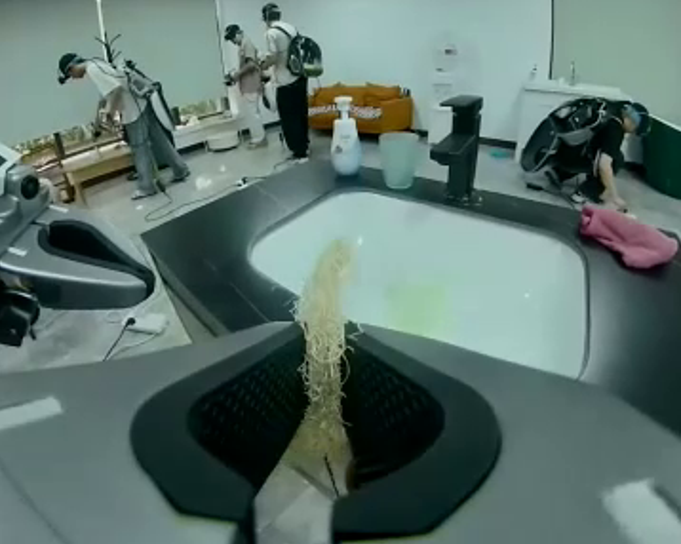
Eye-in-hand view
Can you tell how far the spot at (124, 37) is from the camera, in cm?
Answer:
229.0 cm from the camera.
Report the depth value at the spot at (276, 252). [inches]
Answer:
Depth: 17.1 in.
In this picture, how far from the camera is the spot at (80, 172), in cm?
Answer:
225.4 cm or so.
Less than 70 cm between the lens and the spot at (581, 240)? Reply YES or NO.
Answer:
YES
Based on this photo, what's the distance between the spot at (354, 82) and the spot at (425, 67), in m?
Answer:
approx 1.099 m
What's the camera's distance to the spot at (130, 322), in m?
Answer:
Approximately 1.257 m.
